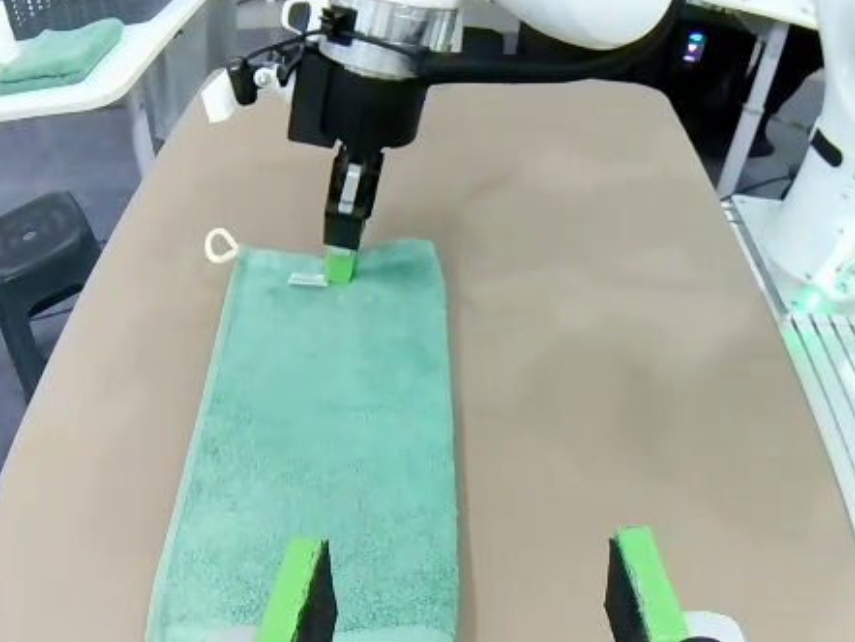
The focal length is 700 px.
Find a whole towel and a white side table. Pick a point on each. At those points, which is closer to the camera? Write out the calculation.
Whole towel: at (327, 422), depth ≈ 46.7 cm
White side table: at (82, 95), depth ≈ 79.8 cm
Compare the depths: 46.7 < 79.8
Closer to the camera: whole towel
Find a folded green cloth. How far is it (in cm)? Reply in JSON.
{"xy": [57, 53], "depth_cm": 80.3}
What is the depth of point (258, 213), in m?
0.619
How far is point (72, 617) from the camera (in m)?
0.357
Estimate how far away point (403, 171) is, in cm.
68.0
